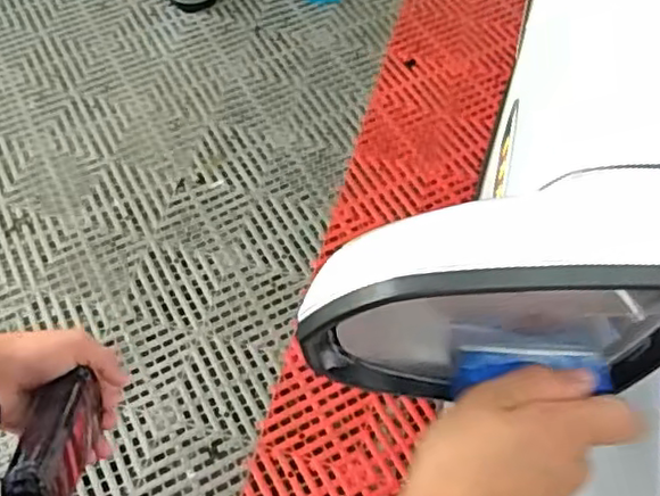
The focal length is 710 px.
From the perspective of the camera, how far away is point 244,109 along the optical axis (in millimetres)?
1883

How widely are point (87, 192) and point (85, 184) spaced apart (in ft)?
0.074

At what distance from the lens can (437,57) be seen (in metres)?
1.992

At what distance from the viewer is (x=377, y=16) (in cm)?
207.7

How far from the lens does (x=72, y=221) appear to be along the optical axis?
5.504 ft

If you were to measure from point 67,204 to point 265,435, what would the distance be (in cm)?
75.2

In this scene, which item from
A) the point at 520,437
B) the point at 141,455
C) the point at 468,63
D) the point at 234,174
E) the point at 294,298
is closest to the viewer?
the point at 520,437

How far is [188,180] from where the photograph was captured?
5.726ft

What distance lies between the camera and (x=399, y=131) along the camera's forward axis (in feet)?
6.104

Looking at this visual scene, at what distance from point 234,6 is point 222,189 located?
2.303 feet

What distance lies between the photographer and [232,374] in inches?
58.47

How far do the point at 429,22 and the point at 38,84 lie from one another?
111.3 cm

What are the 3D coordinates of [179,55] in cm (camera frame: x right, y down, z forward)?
(-41.8, -53.5, 196.4)

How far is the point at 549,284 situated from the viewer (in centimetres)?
34.2

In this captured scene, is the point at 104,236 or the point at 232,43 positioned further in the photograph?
the point at 232,43

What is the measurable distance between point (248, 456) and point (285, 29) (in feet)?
4.055

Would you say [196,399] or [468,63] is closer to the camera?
[196,399]

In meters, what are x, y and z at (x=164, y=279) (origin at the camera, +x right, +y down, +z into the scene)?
(-0.375, 0.071, 1.605)

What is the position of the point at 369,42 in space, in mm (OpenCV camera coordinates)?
(111, -583, 2033)

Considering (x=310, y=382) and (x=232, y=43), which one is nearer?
(x=310, y=382)

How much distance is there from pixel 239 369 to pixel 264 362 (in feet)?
0.177

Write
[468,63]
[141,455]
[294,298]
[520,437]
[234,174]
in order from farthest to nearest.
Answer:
[468,63] → [234,174] → [294,298] → [141,455] → [520,437]

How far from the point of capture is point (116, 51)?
1.984 metres
